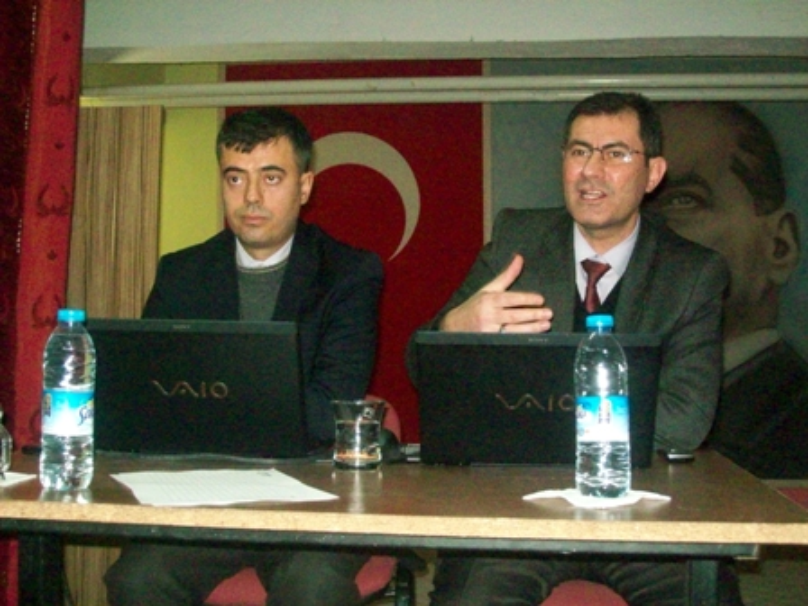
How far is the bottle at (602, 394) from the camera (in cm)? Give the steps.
Edge pixels: (601, 313), (604, 498)
Actual size: about 22.0 cm
Apparent size = sqrt((604 - 601)^2 + (498 - 313)^2) = 185 px
Focal length: about 1050 px
Depth = focal length * actual size / apparent size = 1050 * 22.0 / 185 = 124.9 cm
